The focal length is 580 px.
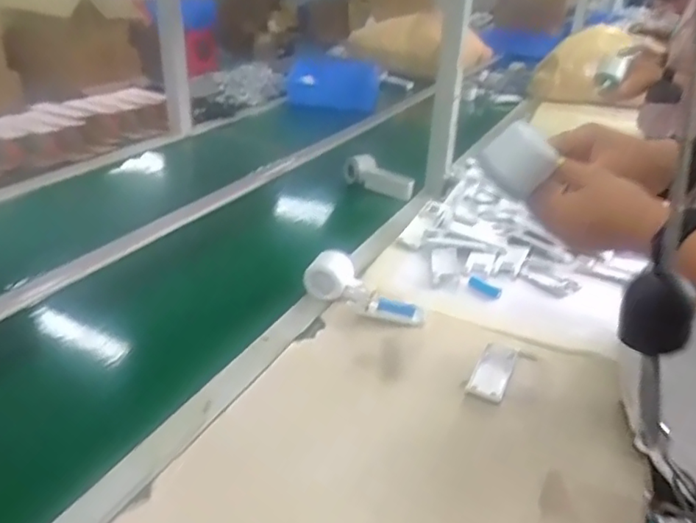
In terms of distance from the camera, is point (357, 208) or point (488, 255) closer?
point (488, 255)

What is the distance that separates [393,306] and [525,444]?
241 millimetres

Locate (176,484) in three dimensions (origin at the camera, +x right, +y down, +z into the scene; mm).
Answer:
(-151, 197, 514)

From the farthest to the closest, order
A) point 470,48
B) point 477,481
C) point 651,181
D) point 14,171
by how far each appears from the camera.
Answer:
point 470,48 > point 14,171 > point 651,181 > point 477,481

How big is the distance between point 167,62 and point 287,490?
1.132 m

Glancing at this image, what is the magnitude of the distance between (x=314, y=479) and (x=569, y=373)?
12.57 inches

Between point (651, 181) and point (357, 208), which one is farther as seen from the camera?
point (357, 208)

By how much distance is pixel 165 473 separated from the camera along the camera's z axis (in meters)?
0.521

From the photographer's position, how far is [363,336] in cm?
71.6

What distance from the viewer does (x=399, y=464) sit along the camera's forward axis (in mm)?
562

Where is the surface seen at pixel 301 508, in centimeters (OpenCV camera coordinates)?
(-4.1, 21.8, 51.4)

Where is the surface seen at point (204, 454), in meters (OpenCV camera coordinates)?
(-0.135, 0.181, 0.546)

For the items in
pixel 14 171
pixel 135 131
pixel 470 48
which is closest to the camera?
pixel 14 171

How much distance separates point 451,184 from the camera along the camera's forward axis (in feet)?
3.704

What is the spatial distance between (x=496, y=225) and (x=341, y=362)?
41.5cm

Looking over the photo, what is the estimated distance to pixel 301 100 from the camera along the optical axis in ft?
5.894

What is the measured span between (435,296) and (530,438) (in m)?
0.268

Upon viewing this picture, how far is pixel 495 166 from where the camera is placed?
0.513m

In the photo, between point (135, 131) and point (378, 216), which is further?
point (135, 131)

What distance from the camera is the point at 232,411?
0.599 m

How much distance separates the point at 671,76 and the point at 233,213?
108.0 centimetres

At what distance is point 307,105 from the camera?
180.4cm

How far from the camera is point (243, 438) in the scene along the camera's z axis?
57.3 cm
